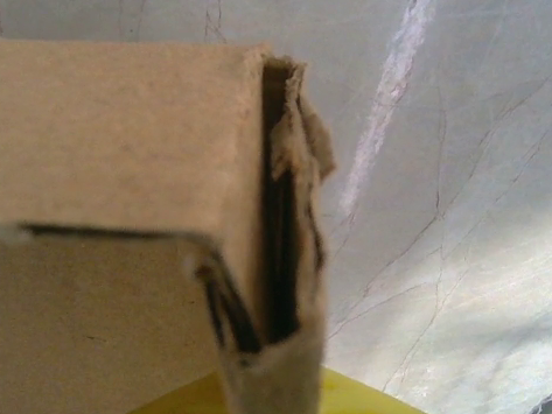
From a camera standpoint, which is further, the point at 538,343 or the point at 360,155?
the point at 538,343

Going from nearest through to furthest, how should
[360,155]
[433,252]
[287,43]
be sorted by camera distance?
[287,43]
[360,155]
[433,252]

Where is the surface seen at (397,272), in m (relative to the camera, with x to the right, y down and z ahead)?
(0.038, 0.021, 0.145)

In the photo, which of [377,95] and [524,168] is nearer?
[377,95]

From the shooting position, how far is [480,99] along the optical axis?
4.27 inches

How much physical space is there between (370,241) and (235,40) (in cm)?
7.1

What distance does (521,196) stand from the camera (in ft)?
0.429

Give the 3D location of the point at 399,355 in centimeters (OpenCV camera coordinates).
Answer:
(4.8, 5.7, 17.7)

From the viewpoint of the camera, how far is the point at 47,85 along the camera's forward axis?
6.3 centimetres

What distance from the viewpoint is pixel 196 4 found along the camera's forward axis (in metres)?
0.086

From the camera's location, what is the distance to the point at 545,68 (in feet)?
0.346

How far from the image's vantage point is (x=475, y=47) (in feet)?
0.328

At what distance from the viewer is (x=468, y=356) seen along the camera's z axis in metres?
0.184

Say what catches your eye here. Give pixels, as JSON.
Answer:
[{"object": "paper box", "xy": [74, 128]}]

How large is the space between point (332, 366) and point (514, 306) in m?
0.070

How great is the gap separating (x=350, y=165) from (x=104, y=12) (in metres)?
0.065

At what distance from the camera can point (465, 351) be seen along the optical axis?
182 millimetres

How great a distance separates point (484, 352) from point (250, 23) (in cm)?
16.1
